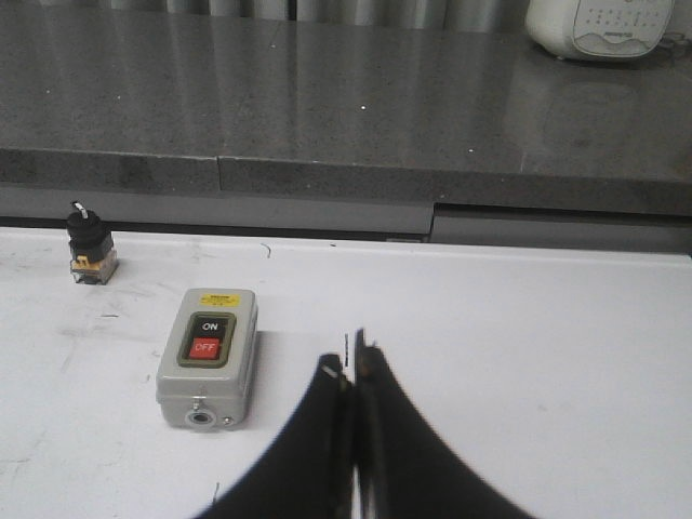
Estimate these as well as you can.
How broad is the grey switch box located at column 208, row 359 in millimetres? Digits only.
=> 64
Along its longest axis, how long is the grey switch box located at column 208, row 359 in millimetres? Digits only.
=> 106
Depth reading at the grey switch box located at column 208, row 359 in millimetres? Digits only.
=> 358
